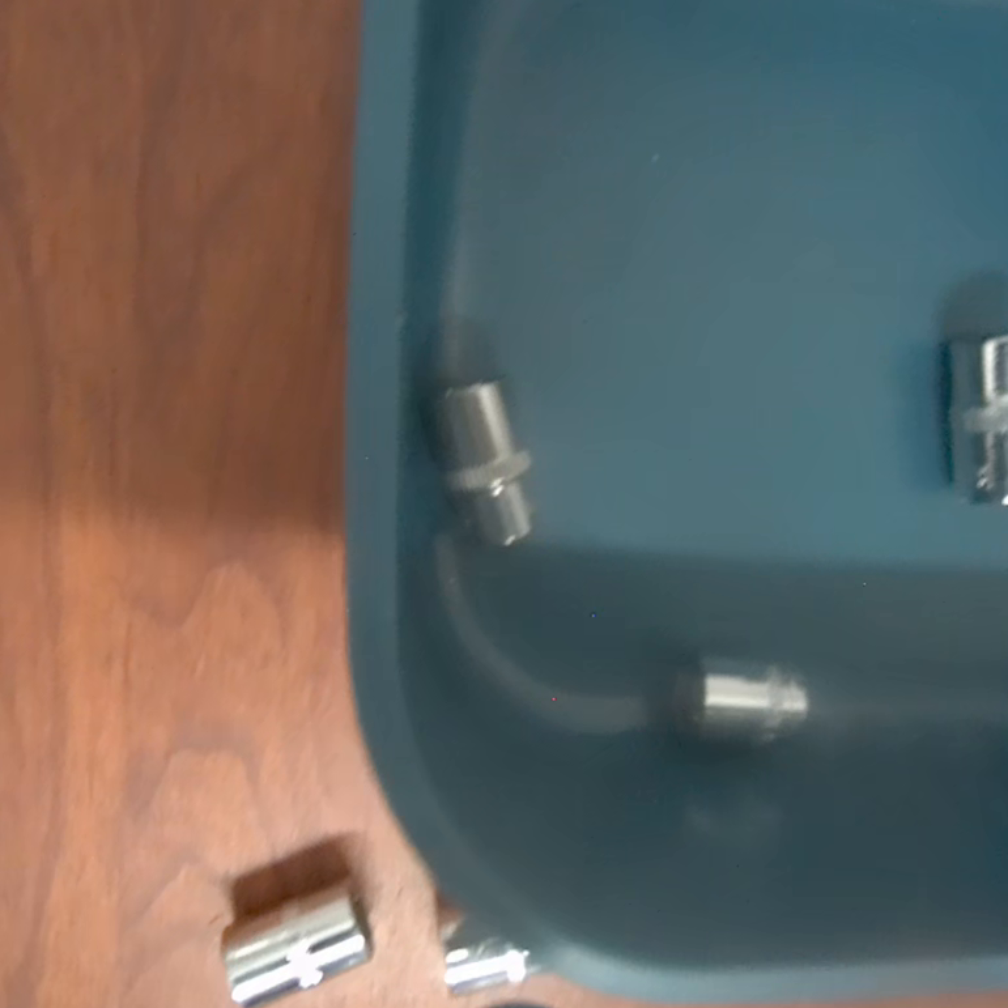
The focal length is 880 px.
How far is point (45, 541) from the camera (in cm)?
15.6
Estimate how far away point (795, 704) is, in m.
0.172
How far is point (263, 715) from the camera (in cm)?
16.9
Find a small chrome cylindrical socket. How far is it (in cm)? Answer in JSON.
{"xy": [484, 458], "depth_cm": 15.1}
